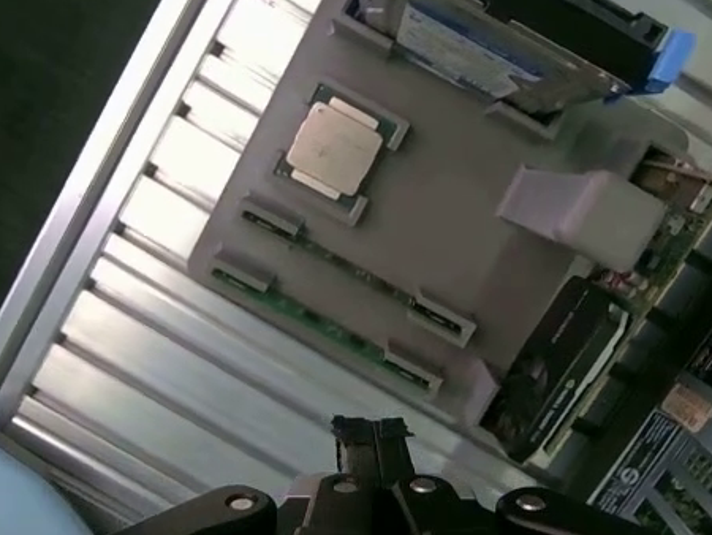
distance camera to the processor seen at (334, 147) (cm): 33.3
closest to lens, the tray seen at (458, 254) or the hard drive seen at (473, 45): hard drive
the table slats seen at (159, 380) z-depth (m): 0.382
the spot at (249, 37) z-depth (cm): 34.4
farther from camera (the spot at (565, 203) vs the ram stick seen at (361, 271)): ram stick seen at (361, 271)
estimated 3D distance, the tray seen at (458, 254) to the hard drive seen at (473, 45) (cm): 14.1
